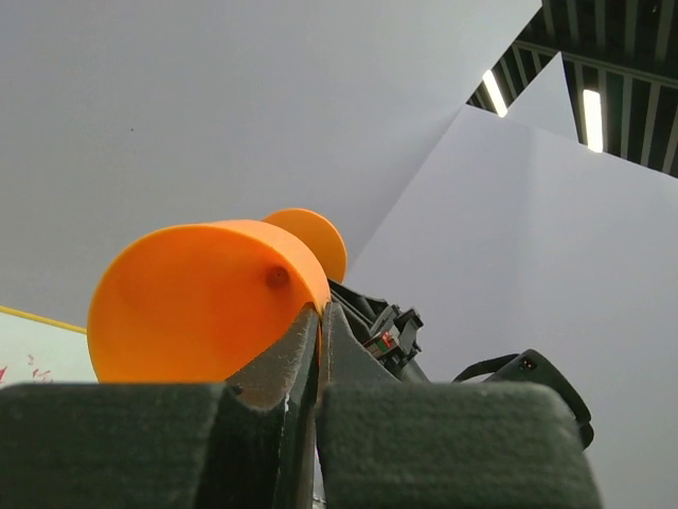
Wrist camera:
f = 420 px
What is the distance between the camera and point [218, 256], in meters?
0.157 metres.
Based on this photo, what's the distance between point [585, 278] and point [218, 256], in meters?
0.779 metres.
distance point [638, 148] and point [281, 283]
I need it in meters.
3.649 metres.
